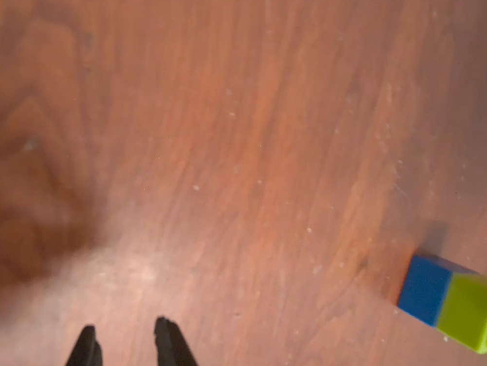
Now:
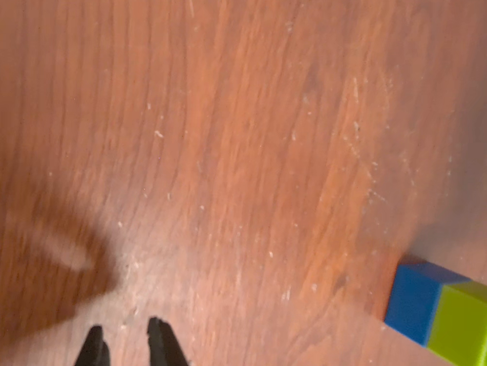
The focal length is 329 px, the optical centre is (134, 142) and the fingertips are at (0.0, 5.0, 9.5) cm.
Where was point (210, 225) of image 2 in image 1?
[264, 197]
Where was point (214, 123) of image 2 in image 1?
[275, 111]
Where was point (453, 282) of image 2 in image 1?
[462, 272]
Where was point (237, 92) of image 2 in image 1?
[295, 87]
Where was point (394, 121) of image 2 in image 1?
[419, 126]
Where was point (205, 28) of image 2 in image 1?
[276, 32]
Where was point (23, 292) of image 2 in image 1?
[122, 234]
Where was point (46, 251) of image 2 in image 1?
[141, 203]
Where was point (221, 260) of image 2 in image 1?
[269, 229]
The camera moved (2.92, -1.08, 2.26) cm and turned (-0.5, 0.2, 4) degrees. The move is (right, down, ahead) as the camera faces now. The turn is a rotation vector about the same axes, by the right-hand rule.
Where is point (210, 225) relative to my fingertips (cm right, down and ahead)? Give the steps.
Match in image 1: (264, 197)
Lens distortion: small
Without the rotation = (264, 197) rotated by (0.5, -0.2, -4) degrees = (266, 185)
Shift in x = 266 - 210 = 56 px
Pixels from centre = 266 - 134 = 132 px
Depth = (focal length × move right - pixels from centre × move ahead) / shift = (329 × 2.92 - 132 × 2.26) / 56 = (960.68 - 298.32) / 56 = 662.36 / 56 = 11.8 cm
Right of the camera ≈ 2.7 cm
Down from the camera ≈ 2.8 cm
Offset = (right, down, depth) - fingertips = (2.7, 2.8, 11.8) - (0.0, 5.0, 9.5) = (2.7, -2.2, 2.3) cm
Between the fingers? no
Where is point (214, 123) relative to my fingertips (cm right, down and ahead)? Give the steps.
Match in image 1: (275, 111)
Lens distortion: small
Without the rotation = (275, 111) rotated by (0.5, -0.2, -4) degrees = (271, 98)
Shift in x = 271 - 214 = 57 px
Pixels from centre = 271 - 134 = 137 px
Depth = (focal length × move right - pixels from centre × move ahead) / shift = (329 × 2.92 - 137 × 2.26) / 57 = (960.68 - 309.62) / 57 = 651.06 / 57 = 11.4 cm
Right of the camera = (x - centre x) × depth / focal length = (214 - 134) × 11.4 / 329 = 2.8 cm
Down from the camera = (y - centre y) × depth / focal length = (123 - 142) × 11.4 / 329 = -0.7 cm
Offset = (right, down, depth) - fingertips = (2.8, -0.7, 11.4) - (0.0, 5.0, 9.5) = (2.8, -5.7, 1.9) cm
Between the fingers? no
